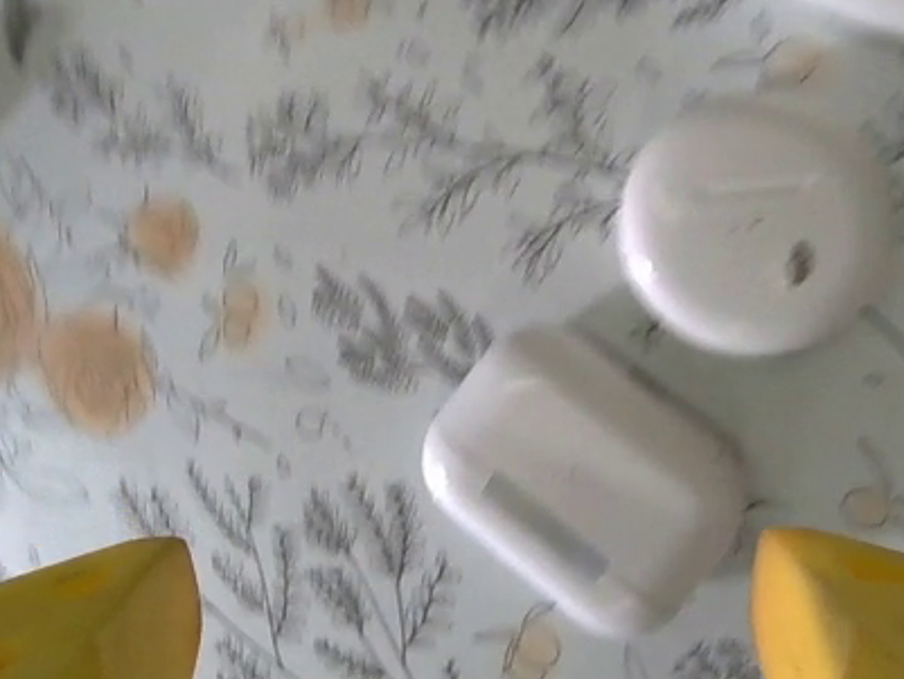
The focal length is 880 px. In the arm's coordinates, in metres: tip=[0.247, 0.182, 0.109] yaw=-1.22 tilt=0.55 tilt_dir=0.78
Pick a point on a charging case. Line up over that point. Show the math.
Charging case: pixel (600, 488)
Spot straight below the gripper: (568, 452)
Gap right in the picture ≈ 0.006 m
Gap up in the picture ≈ -0.007 m
Picture right, in the arm's axes = (cos(yaw), sin(yaw)) = (cos(-1.22), sin(-1.22)) = (0.344, -0.939)
Picture up, in the arm's axes = (-sin(yaw), cos(yaw)) = (0.939, 0.344)
Move = gap right · picture right + gap up · picture up = 0.006 · (0.344, -0.939) + (-0.007) · (0.939, 0.344) = (-0.005, -0.008) m
Target = tip + move = (0.247, 0.182) + (-0.005, -0.008) = (0.242, 0.174) m
Distance to move = √((-0.005)² + (-0.008)²) = 0.009 m
Already lined up (within 0.02 m)? 0.009 < 0.02, so yes
